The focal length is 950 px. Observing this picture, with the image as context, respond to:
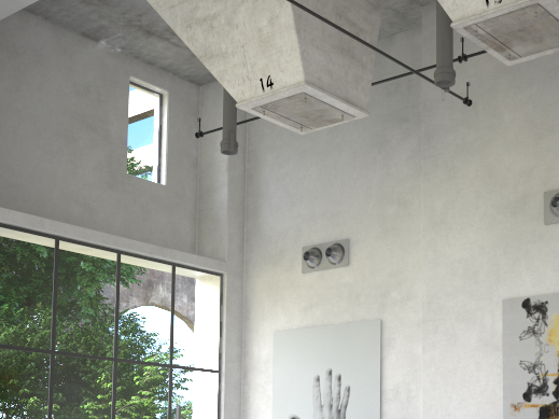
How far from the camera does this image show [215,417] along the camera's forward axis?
122ft

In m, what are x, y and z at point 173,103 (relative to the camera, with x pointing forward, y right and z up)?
(17.91, -1.89, 1.86)

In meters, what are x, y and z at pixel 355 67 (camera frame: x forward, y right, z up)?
(11.91, 0.94, 1.69)

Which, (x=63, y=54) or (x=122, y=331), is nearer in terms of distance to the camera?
(x=63, y=54)

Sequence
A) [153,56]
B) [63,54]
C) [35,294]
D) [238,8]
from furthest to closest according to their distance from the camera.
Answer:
[35,294], [153,56], [63,54], [238,8]

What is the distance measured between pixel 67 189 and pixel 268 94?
5562 mm

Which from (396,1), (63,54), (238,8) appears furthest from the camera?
(63,54)

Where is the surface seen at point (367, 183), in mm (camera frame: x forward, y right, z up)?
(15795, 1457, 414)

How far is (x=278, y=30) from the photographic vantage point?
446 inches

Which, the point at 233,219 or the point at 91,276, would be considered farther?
the point at 91,276

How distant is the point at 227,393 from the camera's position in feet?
54.1

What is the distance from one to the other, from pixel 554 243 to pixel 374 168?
154 inches

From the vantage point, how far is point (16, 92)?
50.8 ft

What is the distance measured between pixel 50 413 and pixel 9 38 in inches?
230

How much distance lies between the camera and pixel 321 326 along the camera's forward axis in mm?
15771

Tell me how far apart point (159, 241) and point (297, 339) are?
3060 mm

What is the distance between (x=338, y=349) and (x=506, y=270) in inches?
138

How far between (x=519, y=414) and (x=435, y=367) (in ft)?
5.11

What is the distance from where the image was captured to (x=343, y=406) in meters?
15.1

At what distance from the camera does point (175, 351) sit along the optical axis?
37.1m

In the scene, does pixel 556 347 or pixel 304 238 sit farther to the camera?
pixel 304 238

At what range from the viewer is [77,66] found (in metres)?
16.4

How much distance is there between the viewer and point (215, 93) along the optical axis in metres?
18.2
